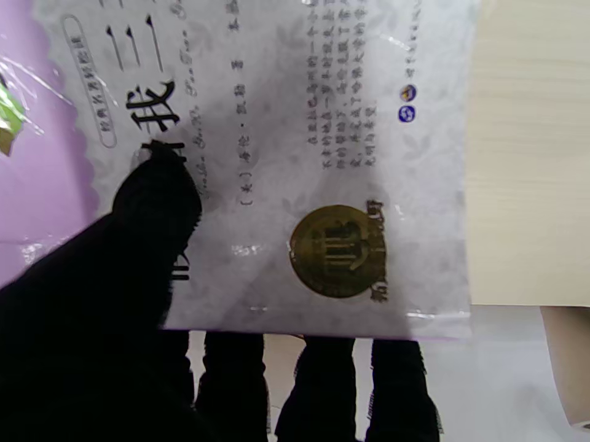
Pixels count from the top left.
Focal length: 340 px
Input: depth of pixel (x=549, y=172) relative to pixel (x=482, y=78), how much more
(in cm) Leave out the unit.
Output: 5.9
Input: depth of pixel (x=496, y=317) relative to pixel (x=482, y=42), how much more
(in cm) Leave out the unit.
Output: 36.8
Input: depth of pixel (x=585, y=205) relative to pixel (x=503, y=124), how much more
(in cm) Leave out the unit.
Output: 6.8
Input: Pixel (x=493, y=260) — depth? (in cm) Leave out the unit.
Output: 31.6
